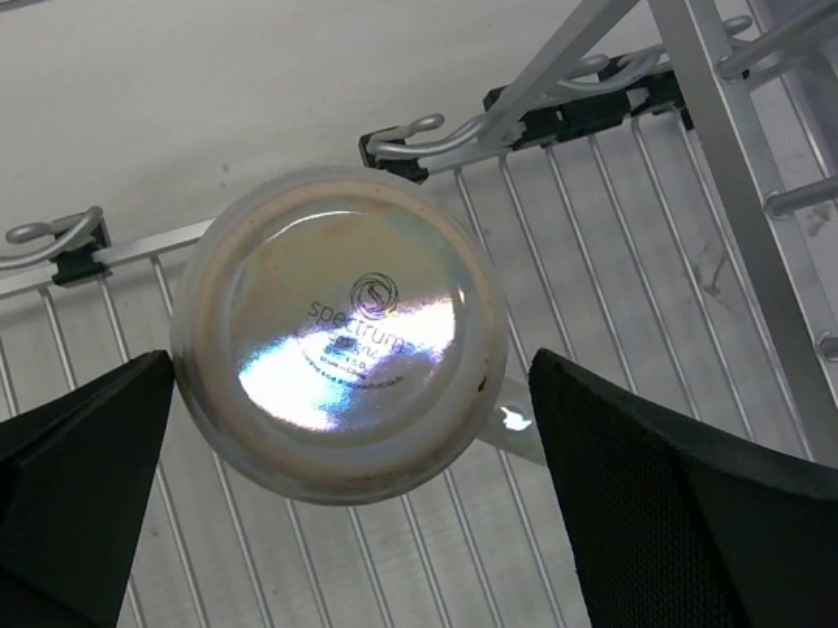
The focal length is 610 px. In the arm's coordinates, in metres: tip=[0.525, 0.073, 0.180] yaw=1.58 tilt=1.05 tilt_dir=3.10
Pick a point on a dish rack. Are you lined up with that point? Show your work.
Dish rack: pixel (628, 205)
Going straight down, the gripper lands at: (346, 352)
Error right in the image ≈ 0.172 m
Error up in the image ≈ 0.091 m
Image right, in the arm's axes = (cos(yaw), sin(yaw)) = (cos(1.58), sin(1.58)) = (-0.009, 1.000)
Image up, in the arm's axes = (-sin(yaw), cos(yaw)) = (-1.000, -0.009)
Move = error right × image right + error up × image up = 0.172 × (-0.009, 1.000) + 0.091 × (-1.000, -0.009) = (-0.093, 0.171) m
New position = tip + move = (0.525, 0.073) + (-0.093, 0.171) = (0.432, 0.244) m
Distance to move = √((-0.093)² + 0.171²) = 0.195 m
Lined up (within 0.02 m)? 0.195 ≥ 0.02, so no
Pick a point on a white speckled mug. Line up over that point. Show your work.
White speckled mug: pixel (338, 327)
Going straight down, the gripper lands at: (346, 352)
Error right in the image ≈ -0.003 m
Error up in the image ≈ 0.006 m
Image right, in the arm's axes = (cos(yaw), sin(yaw)) = (cos(1.58), sin(1.58)) = (-0.009, 1.000)
Image up, in the arm's axes = (-sin(yaw), cos(yaw)) = (-1.000, -0.009)
Move = error right × image right + error up × image up = -0.003 × (-0.009, 1.000) + 0.006 × (-1.000, -0.009) = (-0.006, -0.003) m
New position = tip + move = (0.525, 0.073) + (-0.006, -0.003) = (0.519, 0.070) m
Distance to move = √((-0.006)² + (-0.003)²) = 0.007 m
Lined up before moving (within 0.02 m)? 0.007 < 0.02, so yes
